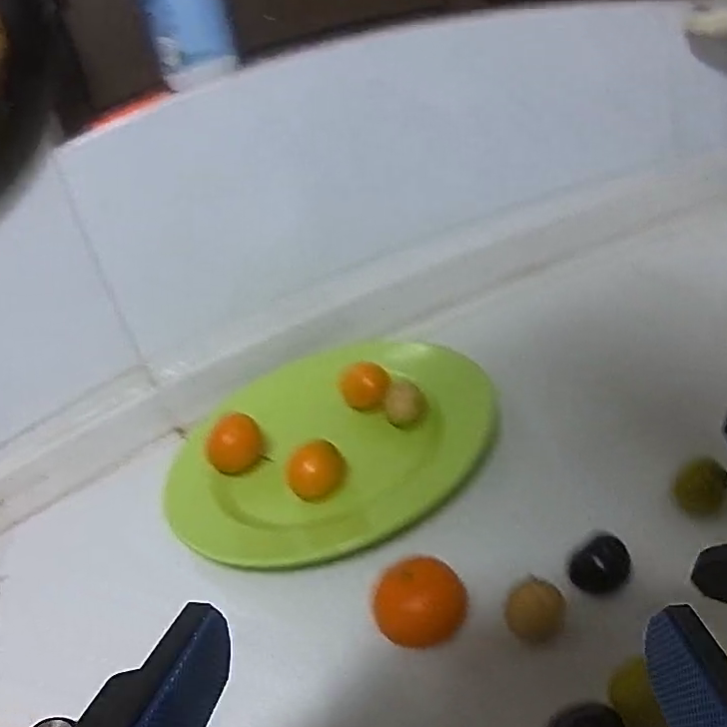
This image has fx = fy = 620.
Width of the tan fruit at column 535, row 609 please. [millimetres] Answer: around 25 millimetres
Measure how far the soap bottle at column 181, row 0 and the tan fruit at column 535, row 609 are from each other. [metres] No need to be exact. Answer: around 0.45 metres
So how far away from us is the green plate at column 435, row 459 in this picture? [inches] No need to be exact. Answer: around 13 inches
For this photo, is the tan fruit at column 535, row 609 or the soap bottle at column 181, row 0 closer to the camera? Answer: the tan fruit
